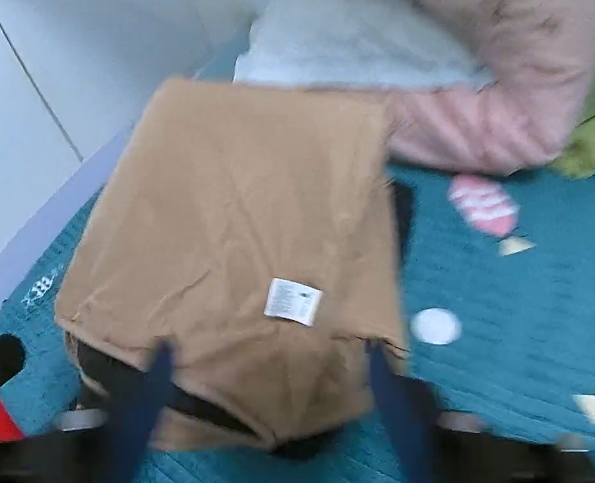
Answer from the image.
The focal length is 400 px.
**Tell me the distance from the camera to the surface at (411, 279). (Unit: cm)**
38.9

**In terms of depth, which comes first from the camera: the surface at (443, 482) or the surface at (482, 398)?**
surface at (443, 482)

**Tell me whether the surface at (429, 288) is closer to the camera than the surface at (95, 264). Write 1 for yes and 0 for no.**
0

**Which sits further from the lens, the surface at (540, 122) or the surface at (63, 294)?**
surface at (540, 122)

